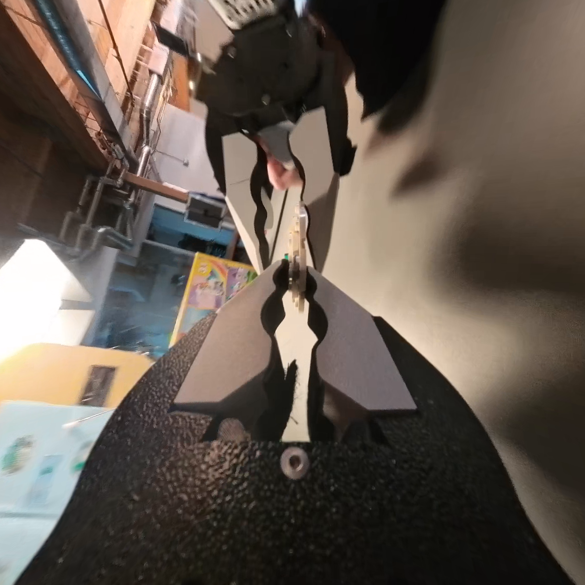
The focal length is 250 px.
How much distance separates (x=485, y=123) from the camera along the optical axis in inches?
5.09

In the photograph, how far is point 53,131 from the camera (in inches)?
128.76

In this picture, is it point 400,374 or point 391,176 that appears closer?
point 400,374

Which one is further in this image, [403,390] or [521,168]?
[521,168]

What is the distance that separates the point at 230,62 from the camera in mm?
161

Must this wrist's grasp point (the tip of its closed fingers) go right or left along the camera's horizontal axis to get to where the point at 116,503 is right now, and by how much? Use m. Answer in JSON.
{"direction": "left", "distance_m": 0.032}

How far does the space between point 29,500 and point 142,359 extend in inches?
7.88

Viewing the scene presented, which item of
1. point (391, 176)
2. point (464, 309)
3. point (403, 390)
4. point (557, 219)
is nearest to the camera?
point (403, 390)

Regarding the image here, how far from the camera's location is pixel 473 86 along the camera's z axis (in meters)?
0.14

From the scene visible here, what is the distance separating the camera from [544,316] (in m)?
0.09

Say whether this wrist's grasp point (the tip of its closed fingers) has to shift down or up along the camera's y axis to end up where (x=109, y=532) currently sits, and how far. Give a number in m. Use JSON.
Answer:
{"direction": "down", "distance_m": 0.055}

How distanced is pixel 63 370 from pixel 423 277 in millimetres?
503

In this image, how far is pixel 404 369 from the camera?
7.4 cm

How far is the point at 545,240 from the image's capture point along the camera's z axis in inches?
3.73

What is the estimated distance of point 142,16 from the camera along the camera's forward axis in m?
4.52

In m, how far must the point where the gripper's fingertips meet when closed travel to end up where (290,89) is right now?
0.11

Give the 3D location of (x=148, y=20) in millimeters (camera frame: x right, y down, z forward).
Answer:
(-2722, -5142, 4641)

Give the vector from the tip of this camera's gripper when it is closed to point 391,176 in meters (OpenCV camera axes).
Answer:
(0.079, -0.077, 0.043)

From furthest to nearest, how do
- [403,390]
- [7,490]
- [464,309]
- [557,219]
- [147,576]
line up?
1. [7,490]
2. [464,309]
3. [557,219]
4. [403,390]
5. [147,576]

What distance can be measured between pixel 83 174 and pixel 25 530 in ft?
18.29

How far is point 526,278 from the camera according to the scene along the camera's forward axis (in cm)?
9.7

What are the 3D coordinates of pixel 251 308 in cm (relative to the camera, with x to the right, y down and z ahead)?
(-1.6, 0.7, 9.8)

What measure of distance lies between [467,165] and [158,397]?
0.18 m

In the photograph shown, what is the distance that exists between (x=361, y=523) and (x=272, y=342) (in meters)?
0.05

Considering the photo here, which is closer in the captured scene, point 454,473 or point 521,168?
point 454,473

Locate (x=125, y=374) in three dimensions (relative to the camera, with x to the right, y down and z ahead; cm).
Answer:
(-26.2, 12.9, 38.5)

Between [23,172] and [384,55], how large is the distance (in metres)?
4.70
